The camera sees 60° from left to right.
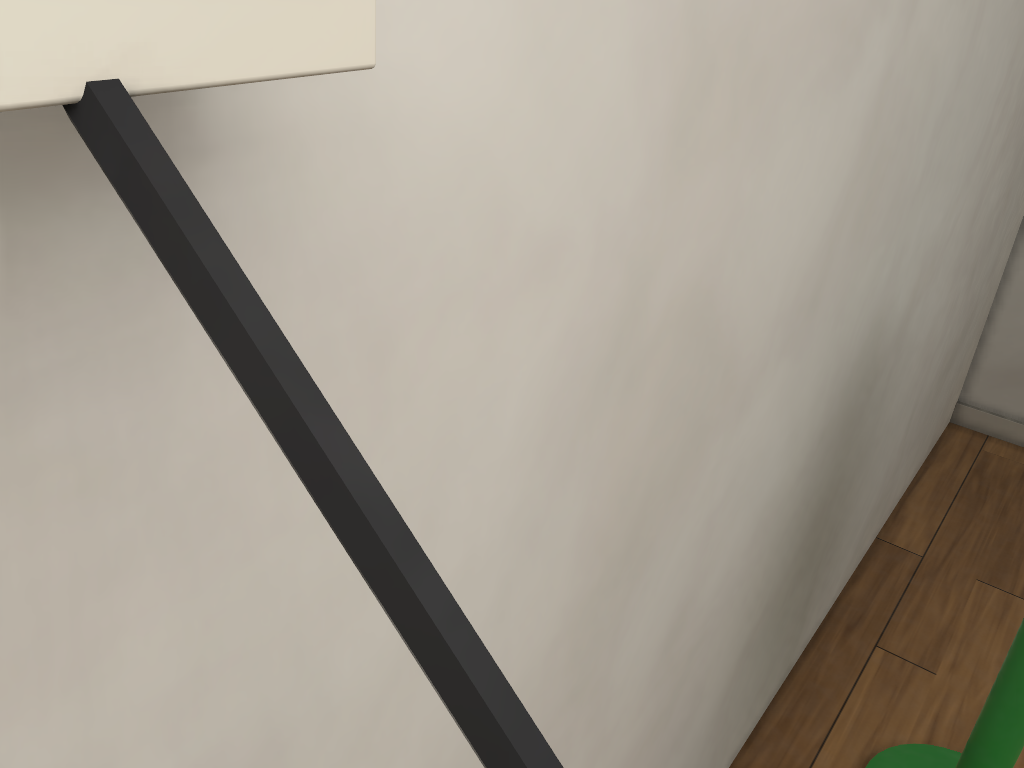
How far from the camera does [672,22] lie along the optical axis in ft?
1.92

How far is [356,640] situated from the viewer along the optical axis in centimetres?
52.8

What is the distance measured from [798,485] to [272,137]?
122.2cm

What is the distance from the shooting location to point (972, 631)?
2.22m

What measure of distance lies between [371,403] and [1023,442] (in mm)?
3171

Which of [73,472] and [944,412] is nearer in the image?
[73,472]

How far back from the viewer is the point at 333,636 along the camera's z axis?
0.51 metres

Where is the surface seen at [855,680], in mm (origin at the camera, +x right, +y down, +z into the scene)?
(785, 678, 2043)

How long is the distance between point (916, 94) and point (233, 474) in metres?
1.10

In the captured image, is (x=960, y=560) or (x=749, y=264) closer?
(x=749, y=264)

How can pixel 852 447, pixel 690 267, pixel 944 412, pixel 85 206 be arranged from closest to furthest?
pixel 85 206 → pixel 690 267 → pixel 852 447 → pixel 944 412

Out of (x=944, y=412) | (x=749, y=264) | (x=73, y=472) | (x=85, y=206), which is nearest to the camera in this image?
(x=85, y=206)

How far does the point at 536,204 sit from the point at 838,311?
834mm

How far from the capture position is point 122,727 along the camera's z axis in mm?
397

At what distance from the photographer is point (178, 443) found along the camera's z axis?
0.37 metres

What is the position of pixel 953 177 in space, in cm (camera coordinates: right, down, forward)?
(79.3, -37.1, 160.6)

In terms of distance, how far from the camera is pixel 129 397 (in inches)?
13.45

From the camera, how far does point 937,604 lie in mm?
2300

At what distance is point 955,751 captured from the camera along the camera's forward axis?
1.85m

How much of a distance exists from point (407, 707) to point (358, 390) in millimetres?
267

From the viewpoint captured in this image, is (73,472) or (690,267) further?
(690,267)

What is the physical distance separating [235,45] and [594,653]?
2.500 feet

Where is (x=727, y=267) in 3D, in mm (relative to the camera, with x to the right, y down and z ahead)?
(198, -107, 822)
